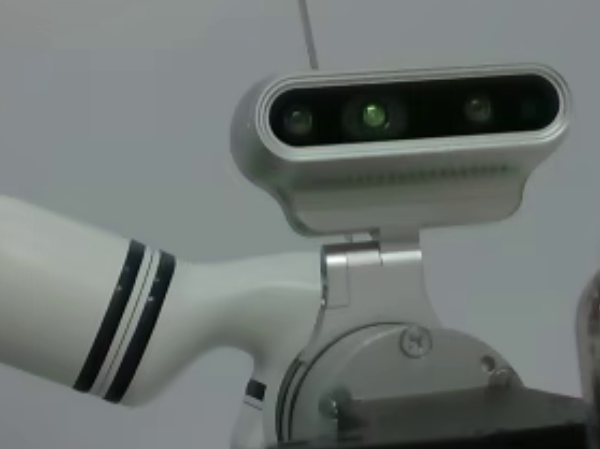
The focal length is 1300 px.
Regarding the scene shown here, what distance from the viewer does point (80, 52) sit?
2.720ft

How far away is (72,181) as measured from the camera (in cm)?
83.3

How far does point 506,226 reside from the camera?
2.801 feet

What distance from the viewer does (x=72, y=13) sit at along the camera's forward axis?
0.83 metres

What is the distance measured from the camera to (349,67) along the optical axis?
0.84 meters

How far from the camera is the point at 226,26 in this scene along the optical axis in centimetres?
83.4

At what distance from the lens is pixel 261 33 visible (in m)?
0.83

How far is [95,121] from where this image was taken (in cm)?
83.2
